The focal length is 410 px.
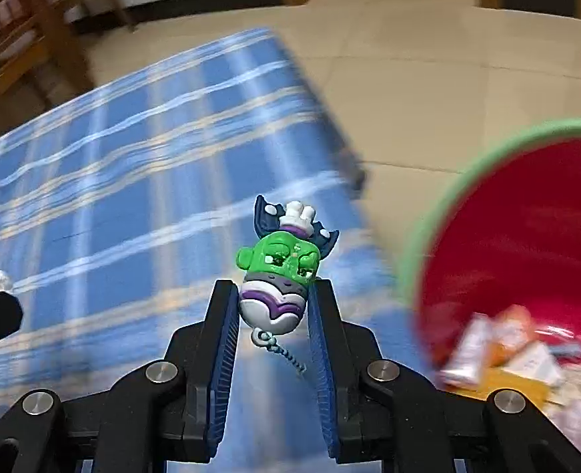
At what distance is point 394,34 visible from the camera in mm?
1371

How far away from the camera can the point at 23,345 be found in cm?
22.0

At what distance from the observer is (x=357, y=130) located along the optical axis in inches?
43.64

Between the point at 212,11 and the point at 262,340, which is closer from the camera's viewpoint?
the point at 262,340

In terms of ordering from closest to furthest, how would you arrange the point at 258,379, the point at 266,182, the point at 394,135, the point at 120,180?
1. the point at 258,379
2. the point at 266,182
3. the point at 120,180
4. the point at 394,135

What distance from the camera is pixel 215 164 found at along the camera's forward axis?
0.276 meters

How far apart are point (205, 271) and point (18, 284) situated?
0.156m

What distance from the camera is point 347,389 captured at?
0.249 ft

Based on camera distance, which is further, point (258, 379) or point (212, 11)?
point (212, 11)

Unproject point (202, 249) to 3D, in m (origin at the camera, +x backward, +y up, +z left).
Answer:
(-0.234, -0.008, 0.050)

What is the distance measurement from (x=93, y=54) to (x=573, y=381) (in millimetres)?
2516

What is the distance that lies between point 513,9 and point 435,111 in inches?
31.38

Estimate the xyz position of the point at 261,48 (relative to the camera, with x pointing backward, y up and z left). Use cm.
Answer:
(-36.7, 18.0, 2.8)

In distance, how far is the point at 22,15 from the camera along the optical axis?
1147 millimetres

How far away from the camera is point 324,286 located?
0.119m

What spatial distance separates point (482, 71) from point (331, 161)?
1.164 m

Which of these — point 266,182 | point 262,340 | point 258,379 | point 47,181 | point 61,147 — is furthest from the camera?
point 61,147

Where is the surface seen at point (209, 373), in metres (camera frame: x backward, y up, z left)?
(-0.080, -0.028, 0.016)

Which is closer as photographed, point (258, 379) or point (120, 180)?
point (258, 379)

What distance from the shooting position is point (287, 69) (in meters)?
0.333

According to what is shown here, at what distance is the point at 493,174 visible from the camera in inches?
10.44

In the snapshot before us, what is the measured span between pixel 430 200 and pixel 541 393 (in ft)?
2.118

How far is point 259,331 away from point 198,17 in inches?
87.15
